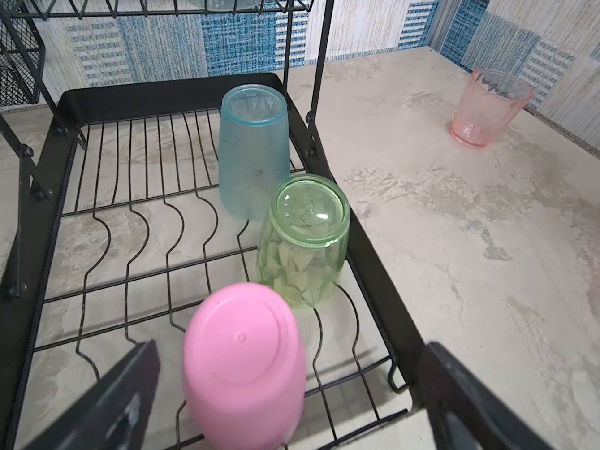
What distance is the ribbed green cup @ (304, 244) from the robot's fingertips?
Distance is 0.122 m.
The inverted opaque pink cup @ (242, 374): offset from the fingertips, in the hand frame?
Move 0.020 m to the left, 0.050 m down and 0.029 m forward.
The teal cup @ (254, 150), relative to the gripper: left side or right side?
Left, that's it.
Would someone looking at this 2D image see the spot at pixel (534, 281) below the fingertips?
No.
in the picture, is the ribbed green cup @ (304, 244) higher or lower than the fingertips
In the picture, the ribbed green cup @ (304, 244) appears higher than the fingertips.
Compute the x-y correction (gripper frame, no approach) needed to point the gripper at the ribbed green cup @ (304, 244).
To line the gripper up with the ribbed green cup @ (304, 244) in its own frame, it should move 0.014 m to the right and 0.043 m down.
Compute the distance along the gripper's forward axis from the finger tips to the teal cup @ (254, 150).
Approx. 0.191 m.
